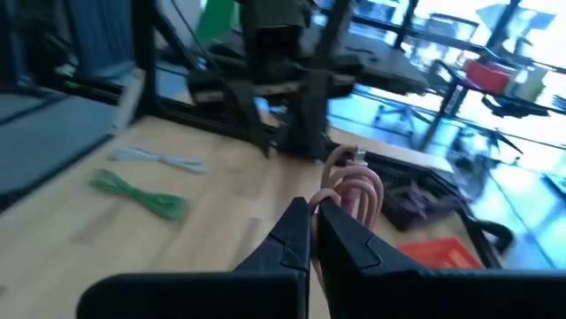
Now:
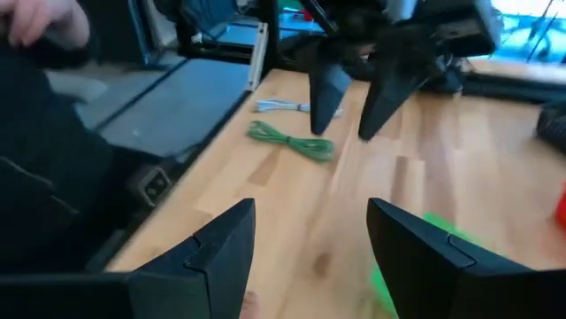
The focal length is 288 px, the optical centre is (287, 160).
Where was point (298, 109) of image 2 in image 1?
[161, 161]
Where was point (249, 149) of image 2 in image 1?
[88, 200]
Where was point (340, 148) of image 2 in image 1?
[192, 207]
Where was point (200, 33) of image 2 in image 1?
[68, 65]
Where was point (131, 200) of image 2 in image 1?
out of view
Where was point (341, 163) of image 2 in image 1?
[190, 223]
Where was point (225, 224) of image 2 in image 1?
on the gripper
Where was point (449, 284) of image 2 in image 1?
on the gripper
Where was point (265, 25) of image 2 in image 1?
[141, 72]
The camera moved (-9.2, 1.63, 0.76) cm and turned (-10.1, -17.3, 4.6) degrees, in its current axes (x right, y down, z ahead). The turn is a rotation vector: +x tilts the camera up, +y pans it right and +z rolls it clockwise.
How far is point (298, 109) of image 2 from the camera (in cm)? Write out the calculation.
In image 1: (161, 161)
Lens distortion: small
With the camera's turn undone = (161, 161) rotated by (10.1, 17.3, -4.6) degrees = (253, 118)
Disparity in x = 253 − 298 = -45 px
Pixels from centre = 253 − 287 = -34 px
Depth = (focal length × move right − pixels from centre × move ahead) ÷ disparity = (288 × (-9.2) − (-34) × 0.76) ÷ (-45) = (-2649.6 − (-25.84)) ÷ (-45) = -2623.76 ÷ (-45) = 58.3 cm
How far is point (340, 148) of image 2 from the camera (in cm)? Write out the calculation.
In image 1: (192, 207)
Lens distortion: small
With the camera's turn undone = (192, 207) rotated by (10.1, 17.3, -4.6) degrees = (285, 158)
Disparity in x = 285 − 340 = -55 px
Pixels from centre = 285 − 287 = -2 px
Depth = (focal length × move right − pixels from centre × move ahead) ÷ disparity = (288 × (-9.2) − (-2) × 0.76) ÷ (-55) = (-2649.6 − (-1.52)) ÷ (-55) = -2648.08 ÷ (-55) = 48.1 cm
